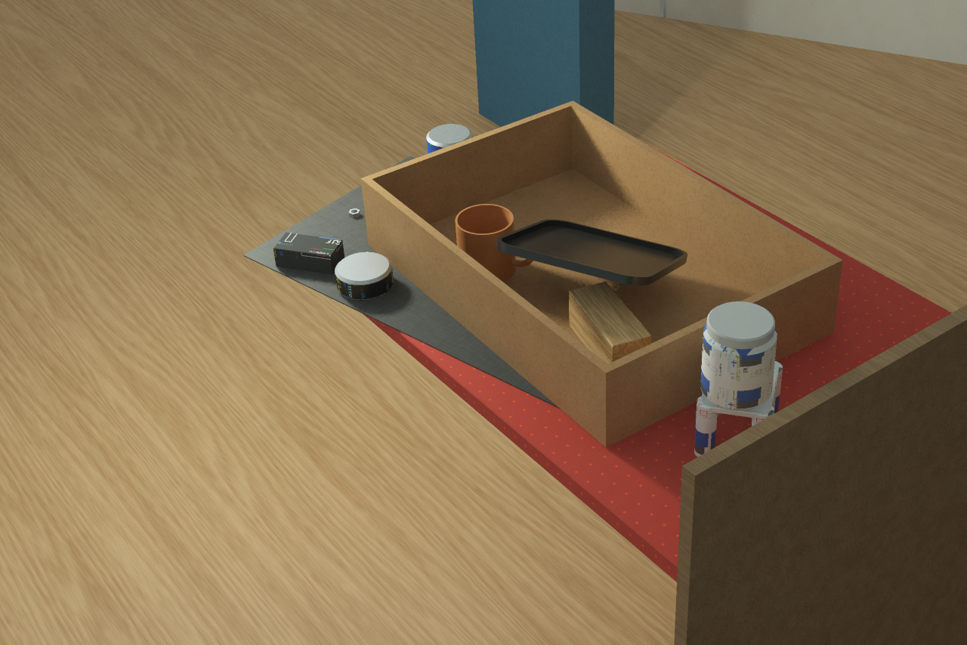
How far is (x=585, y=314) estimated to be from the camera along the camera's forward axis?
188.8 centimetres

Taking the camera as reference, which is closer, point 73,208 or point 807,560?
point 807,560

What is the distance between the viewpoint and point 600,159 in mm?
2241

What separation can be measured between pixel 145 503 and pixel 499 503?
0.761m

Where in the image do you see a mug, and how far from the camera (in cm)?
(484, 236), 200.5 cm

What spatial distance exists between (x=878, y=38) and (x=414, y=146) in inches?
62.59

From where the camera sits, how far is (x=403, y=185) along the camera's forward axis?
2.135m

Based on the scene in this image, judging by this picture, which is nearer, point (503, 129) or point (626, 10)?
point (503, 129)

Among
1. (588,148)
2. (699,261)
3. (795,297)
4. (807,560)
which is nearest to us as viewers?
(807,560)

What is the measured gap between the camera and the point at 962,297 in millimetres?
3432

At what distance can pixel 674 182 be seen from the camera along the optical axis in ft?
6.865

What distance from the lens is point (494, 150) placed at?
2.207 meters

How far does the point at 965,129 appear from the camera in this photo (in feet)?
13.489

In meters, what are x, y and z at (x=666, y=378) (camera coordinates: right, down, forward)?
(0.232, 0.071, 1.760)

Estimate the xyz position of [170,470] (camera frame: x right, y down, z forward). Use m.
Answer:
(-0.690, 0.325, 3.059)

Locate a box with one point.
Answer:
(308, 253)

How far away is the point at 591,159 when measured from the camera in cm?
226.2

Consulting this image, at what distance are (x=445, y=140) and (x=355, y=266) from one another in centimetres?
28.3

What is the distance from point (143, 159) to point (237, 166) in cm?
30.6
